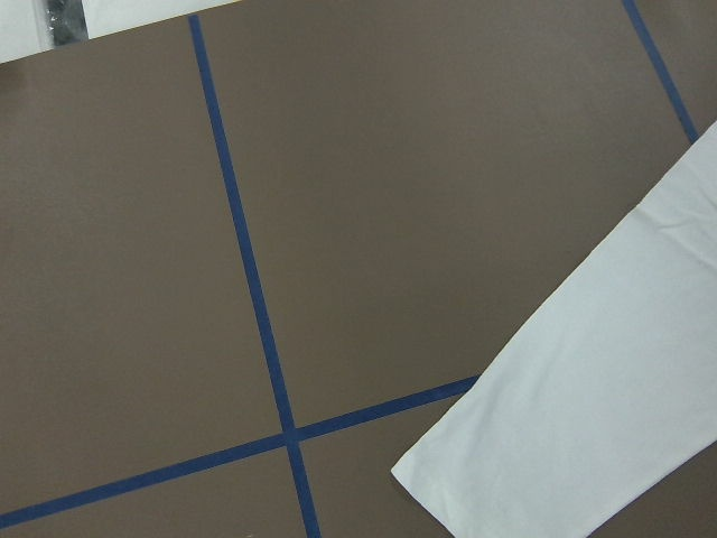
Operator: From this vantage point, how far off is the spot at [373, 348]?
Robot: 41.8 cm
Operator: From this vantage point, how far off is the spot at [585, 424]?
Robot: 40.0 cm
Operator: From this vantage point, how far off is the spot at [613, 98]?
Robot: 46.6 cm
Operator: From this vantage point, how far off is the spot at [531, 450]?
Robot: 39.7 cm
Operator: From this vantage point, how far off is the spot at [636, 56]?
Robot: 47.5 cm
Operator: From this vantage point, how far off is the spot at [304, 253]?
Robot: 43.8 cm
